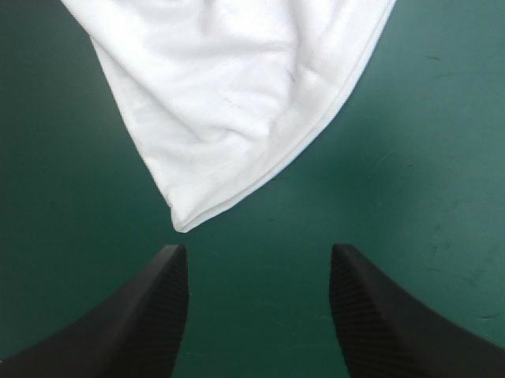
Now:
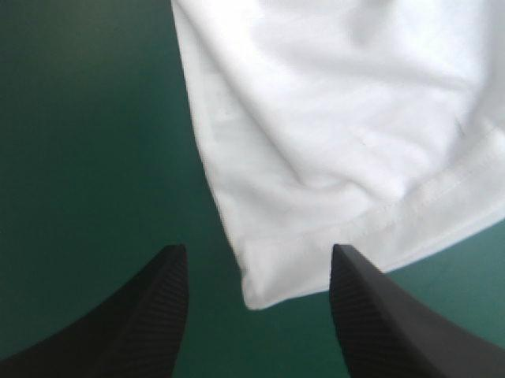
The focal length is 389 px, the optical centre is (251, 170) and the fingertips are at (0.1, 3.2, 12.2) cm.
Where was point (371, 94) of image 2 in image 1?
[227, 67]
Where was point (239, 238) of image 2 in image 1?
[165, 187]
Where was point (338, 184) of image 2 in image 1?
[223, 134]
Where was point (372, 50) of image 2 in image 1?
[211, 36]
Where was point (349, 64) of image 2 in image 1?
[206, 49]
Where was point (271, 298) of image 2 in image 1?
[192, 222]
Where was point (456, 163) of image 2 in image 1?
[293, 100]
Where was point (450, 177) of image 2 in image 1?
[291, 111]
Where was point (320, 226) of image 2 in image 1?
[220, 168]
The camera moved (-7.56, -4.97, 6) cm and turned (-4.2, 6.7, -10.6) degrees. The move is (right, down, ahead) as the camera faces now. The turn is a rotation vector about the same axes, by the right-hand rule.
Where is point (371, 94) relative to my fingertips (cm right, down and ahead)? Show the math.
Same point in image 1: (227, 67)
Lens distortion: small
Corrected for the turn = (227, 67) rotated by (4.2, -6.7, 10.6) degrees = (203, 28)
Disparity in x = 203 − 371 = -168 px
Pixels from centre = 203 − 251 = -48 px
Depth = (focal length × move right − pixels from centre × move ahead) ÷ disparity = (389 × (-7.56) − (-48) × 6) ÷ (-168) = (-2940.84 − (-288)) ÷ (-168) = -2652.84 ÷ (-168) = 15.8 cm
Right of the camera = (x − centre x) × depth ÷ focal length = (371 − 251) × 15.8 ÷ 389 = 4.9 cm
Down from the camera = (y − centre y) × depth ÷ focal length = (94 − 170) × 15.8 ÷ 389 = -3.1 cm
From the fingertips = (right, down, depth) − fingertips = (4.9, -3.1, 15.8) − (0.1, 3.2, 12.2) = (4.8, -6.3, 3.6) cm
Would closing now pinch that exact spot? no
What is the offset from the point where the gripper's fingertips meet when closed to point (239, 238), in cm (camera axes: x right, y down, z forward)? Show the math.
Same point in image 1: (165, 187)
Lens distortion: small
Corrected for the turn = (165, 187) rotated by (4.2, -6.7, 10.6) degrees = (117, 138)
Disparity in x = 117 − 239 = -122 px
Pixels from centre = 117 − 251 = -134 px
Depth = (focal length × move right − pixels from centre × move ahead) ÷ disparity = (389 × (-7.56) − (-134) × 6) ÷ (-122) = (-2940.84 − (-804)) ÷ (-122) = -2136.84 ÷ (-122) = 17.5 cm
Right of the camera = (x − centre x) × depth ÷ focal length = (239 − 251) × 17.5 ÷ 389 = -0.5 cm
Down from the camera = (y − centre y) × depth ÷ focal length = (238 − 170) × 17.5 ÷ 389 = 3.1 cm
From the fingertips = (right, down, depth) − fingertips = (-0.5, 3.1, 17.5) − (0.1, 3.2, 12.2) = (-0.6, -0.1, 5.3) cm
Would closing now pinch that exact spot? no
